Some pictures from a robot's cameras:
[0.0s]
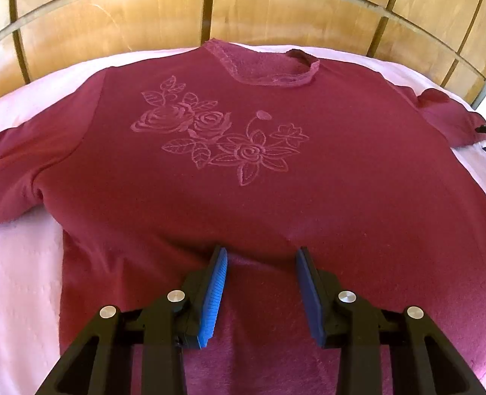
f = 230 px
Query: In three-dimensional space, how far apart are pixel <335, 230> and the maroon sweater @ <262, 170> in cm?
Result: Taking depth into account, pixel <335, 230> and the maroon sweater @ <262, 170> are 5.7 cm apart.
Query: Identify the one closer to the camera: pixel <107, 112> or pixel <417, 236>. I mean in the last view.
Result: Comparing pixel <107, 112> and pixel <417, 236>, the smaller distance from the camera belongs to pixel <417, 236>.
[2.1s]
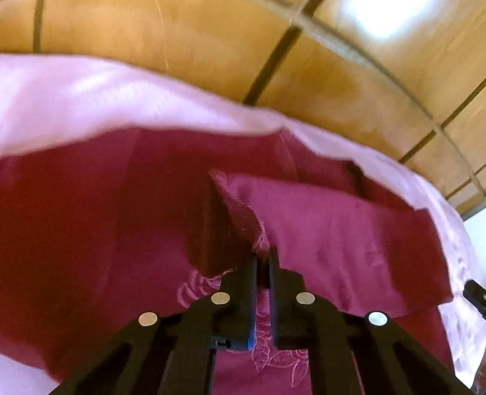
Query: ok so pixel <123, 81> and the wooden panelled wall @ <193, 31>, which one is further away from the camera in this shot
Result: Seen from the camera, of pixel <123, 81> and the wooden panelled wall @ <193, 31> the further one is the wooden panelled wall @ <193, 31>.
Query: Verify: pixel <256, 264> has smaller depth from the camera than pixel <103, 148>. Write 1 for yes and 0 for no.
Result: 1
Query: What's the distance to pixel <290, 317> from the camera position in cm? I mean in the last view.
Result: Pixel <290, 317> lies at roughly 6.8 cm from the camera.
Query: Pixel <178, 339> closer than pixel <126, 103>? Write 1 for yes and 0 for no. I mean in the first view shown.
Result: 1
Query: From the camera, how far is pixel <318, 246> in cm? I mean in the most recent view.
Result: In camera coordinates, pixel <318, 246> has a depth of 14.8 cm.
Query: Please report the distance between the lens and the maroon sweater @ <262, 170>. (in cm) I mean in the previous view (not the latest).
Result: The maroon sweater @ <262, 170> appears at a camera distance of 14.4 cm.
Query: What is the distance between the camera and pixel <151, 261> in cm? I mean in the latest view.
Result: The distance from the camera to pixel <151, 261> is 11.1 cm.
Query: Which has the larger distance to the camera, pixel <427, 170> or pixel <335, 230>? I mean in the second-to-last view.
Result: Out of pixel <427, 170> and pixel <335, 230>, the one further from the camera is pixel <427, 170>.
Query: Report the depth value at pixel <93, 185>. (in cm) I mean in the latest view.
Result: The distance between the lens and pixel <93, 185> is 12.1 cm.
